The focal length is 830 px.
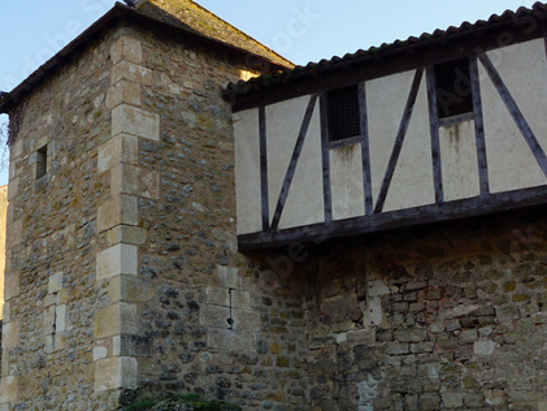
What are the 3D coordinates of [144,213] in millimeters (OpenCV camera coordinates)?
(-1339, 83, 8554)

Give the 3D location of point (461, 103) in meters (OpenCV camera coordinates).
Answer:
(1.84, -0.99, 8.74)

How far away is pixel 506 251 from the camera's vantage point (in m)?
8.68

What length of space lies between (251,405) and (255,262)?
5.29ft

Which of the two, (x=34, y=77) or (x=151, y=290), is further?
(x=34, y=77)

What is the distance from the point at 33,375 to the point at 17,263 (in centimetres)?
154

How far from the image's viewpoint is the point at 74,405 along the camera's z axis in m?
8.47

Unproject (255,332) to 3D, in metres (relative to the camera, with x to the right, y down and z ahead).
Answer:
(-0.20, 1.39, 9.07)

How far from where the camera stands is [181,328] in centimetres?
849

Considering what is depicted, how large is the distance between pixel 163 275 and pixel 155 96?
1986mm

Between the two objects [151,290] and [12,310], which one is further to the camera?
[12,310]

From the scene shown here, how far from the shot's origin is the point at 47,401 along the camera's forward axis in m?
8.93

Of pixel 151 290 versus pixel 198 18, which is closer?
pixel 151 290

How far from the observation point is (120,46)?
29.5 ft

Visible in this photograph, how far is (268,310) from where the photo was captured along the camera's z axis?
30.4 feet

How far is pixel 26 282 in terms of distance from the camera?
32.2 feet

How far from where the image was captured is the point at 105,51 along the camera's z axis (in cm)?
926

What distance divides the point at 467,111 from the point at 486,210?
1.09 metres

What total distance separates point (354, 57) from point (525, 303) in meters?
3.03

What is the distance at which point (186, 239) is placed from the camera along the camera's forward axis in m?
8.82

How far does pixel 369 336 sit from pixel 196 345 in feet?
6.29
